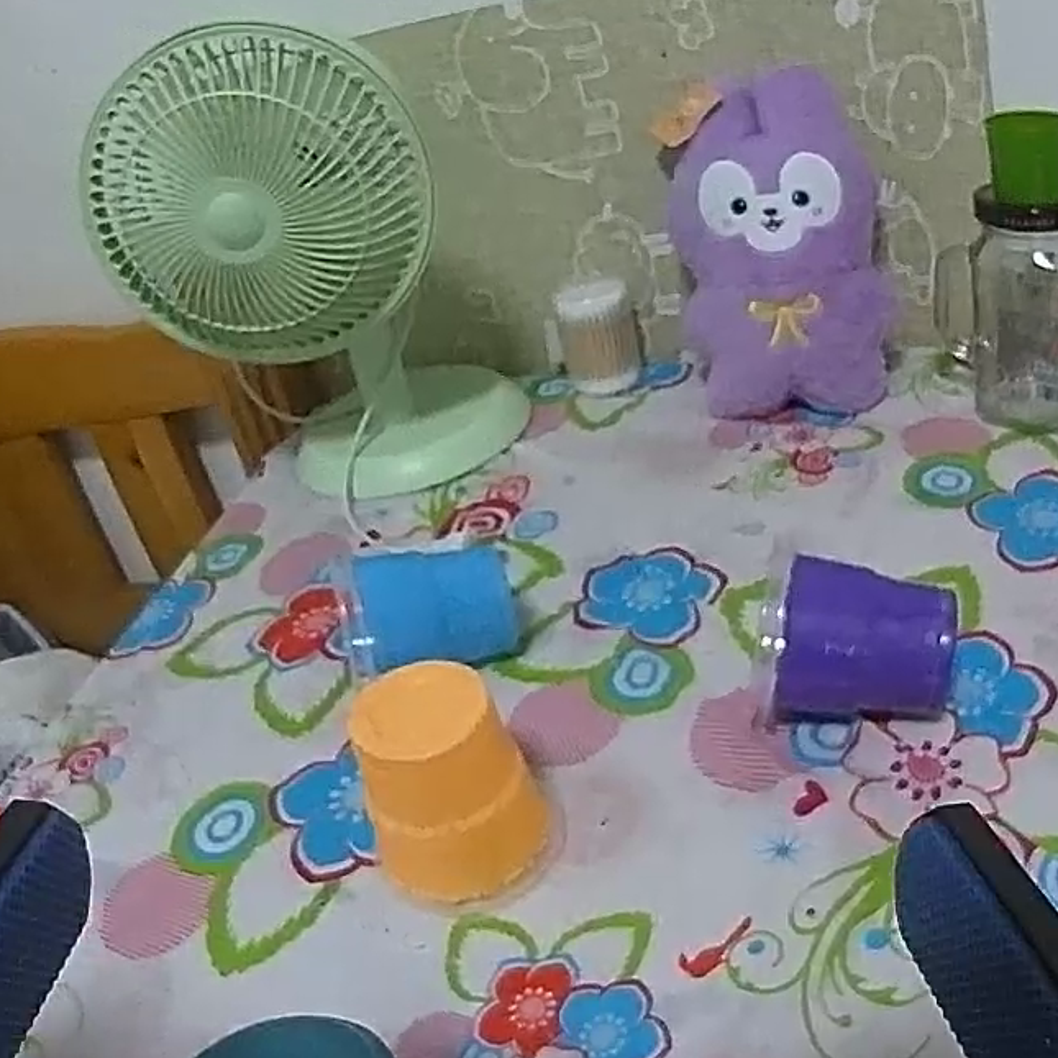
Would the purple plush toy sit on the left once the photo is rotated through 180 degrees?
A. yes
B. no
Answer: A
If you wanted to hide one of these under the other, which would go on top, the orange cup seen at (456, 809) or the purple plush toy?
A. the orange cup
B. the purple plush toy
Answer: B
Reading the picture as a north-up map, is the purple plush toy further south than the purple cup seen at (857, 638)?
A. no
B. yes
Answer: A
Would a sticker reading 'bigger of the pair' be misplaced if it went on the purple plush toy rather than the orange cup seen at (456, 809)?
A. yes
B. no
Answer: B
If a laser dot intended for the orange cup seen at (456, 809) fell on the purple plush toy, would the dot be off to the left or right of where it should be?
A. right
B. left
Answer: A
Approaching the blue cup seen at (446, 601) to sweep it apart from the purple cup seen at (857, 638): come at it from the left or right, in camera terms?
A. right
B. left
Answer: A
